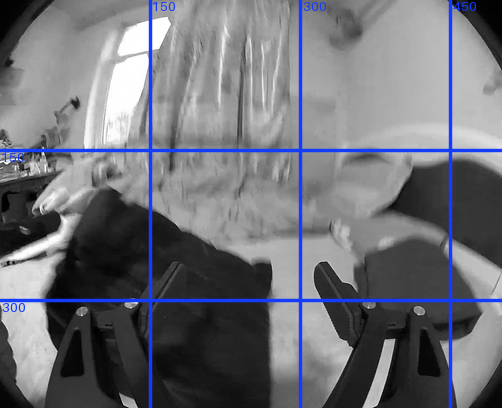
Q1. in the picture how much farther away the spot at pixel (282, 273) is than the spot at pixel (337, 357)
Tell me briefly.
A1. About 24.5 cm.

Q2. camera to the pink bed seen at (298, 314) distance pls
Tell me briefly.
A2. Looks like 31.5 cm.

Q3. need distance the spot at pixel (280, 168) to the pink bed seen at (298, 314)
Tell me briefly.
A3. Around 117.4 cm.

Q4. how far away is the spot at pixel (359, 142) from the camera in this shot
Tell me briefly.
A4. Estimated at 115.4 cm.

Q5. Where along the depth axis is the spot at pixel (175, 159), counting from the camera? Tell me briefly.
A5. About 123.8 cm.

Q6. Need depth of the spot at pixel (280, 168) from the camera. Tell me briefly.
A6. 136.8 cm or so.

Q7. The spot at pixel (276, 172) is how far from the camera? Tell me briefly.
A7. About 136.4 cm from the camera.

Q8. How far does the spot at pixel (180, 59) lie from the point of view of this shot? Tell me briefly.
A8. Roughly 100.6 cm from the viewpoint.

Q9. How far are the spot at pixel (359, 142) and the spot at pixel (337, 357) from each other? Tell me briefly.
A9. approx 135.0 cm

